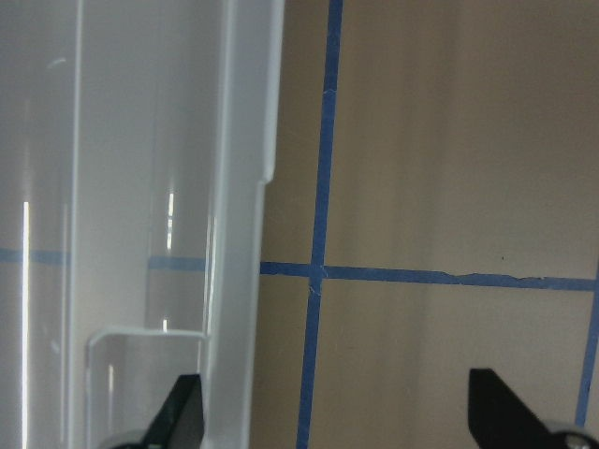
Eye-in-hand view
Prompt: Could you estimate how far the spot at (x=367, y=96) is from the camera, in mm? Format: JSON
Response: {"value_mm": 322}

Prompt: What distance is the spot at (x=158, y=43) from the camera at, in mm? Format: JSON
Response: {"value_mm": 306}

Prompt: What depth does the camera see the spot at (x=540, y=59) at, in mm? Format: JSON
Response: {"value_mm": 329}

